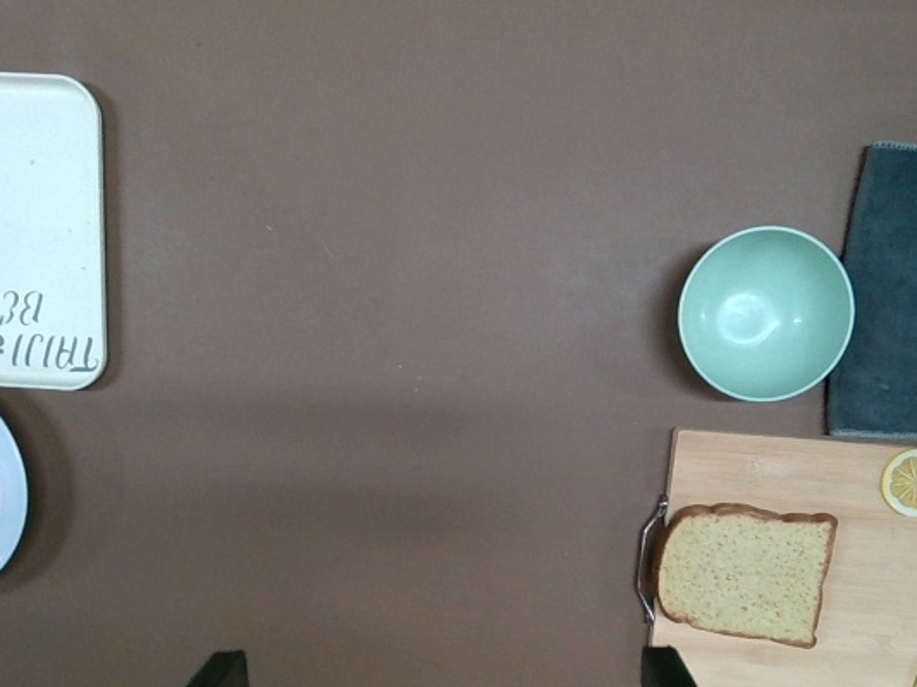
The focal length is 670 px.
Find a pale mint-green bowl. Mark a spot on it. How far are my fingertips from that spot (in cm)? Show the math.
Where the fingertips would meet: at (447, 658), depth ≈ 16.4 cm
Pale mint-green bowl: at (768, 300), depth ≈ 54.7 cm
Ahead = object depth − fingertip depth = 54.7 − 16.4 = 38.3 cm
Right of the fingertips ≈ 23.9 cm
Down from the fingertips ≈ -15.5 cm
Straight-line distance = √(ahead² + right² + down²) = √(38.3² + 23.9² + (-15.5)²) = 47.7 cm
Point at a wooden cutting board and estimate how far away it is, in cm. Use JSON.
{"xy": [886, 577], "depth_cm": 57.1}
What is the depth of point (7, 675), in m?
0.635
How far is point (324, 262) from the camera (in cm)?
57.2
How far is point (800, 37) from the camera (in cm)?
53.0
